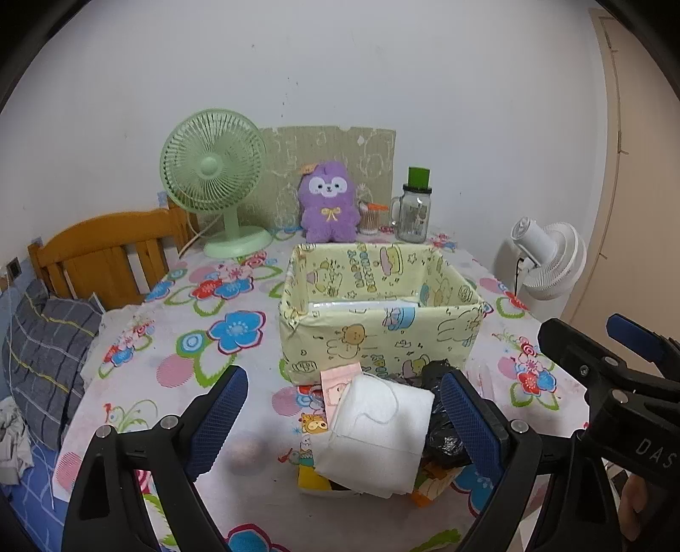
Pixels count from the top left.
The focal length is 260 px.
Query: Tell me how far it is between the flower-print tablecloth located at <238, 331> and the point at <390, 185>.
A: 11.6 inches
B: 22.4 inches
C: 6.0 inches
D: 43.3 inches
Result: B
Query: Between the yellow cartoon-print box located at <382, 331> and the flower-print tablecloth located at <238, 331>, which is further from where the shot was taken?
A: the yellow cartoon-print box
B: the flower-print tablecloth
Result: B
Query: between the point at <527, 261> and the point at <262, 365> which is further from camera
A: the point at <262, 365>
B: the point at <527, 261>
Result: B
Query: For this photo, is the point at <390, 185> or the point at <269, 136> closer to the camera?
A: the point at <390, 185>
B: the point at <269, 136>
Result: B
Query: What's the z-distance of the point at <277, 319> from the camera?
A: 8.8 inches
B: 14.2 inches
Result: B
